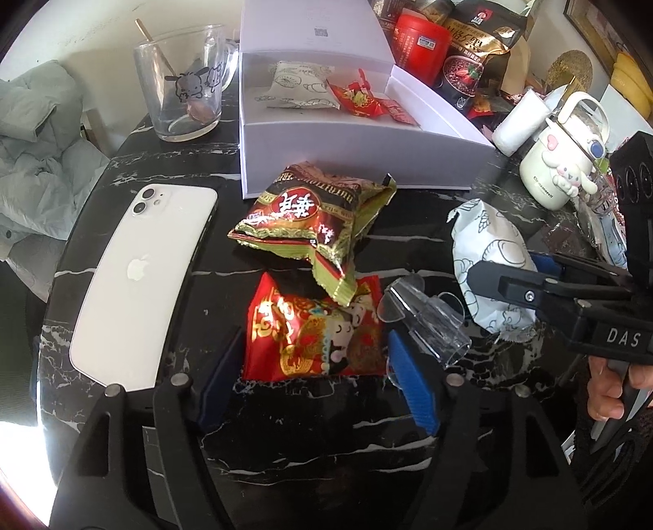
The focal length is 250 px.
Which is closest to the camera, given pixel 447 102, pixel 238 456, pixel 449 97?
pixel 238 456

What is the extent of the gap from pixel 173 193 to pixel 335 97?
190mm

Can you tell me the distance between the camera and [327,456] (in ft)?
0.316

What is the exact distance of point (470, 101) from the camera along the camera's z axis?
316mm

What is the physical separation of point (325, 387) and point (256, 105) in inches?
11.00

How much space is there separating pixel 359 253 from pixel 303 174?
62 mm

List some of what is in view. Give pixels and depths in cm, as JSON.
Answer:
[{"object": "table", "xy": [207, 285], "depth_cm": 13.4}]

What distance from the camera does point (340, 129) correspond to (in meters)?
0.138

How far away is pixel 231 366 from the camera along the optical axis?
8.7cm

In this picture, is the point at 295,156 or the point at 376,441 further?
the point at 295,156

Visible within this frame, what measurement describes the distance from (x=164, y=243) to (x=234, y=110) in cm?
19.1

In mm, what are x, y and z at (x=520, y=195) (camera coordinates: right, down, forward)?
(277, -90, 252)

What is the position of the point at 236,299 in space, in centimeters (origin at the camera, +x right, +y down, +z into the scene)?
(-4.5, 2.1, 13.2)

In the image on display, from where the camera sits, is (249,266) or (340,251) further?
(249,266)

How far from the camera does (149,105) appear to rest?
0.155 metres

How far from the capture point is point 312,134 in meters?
0.137

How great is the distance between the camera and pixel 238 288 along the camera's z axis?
0.136 meters

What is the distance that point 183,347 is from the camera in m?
0.113
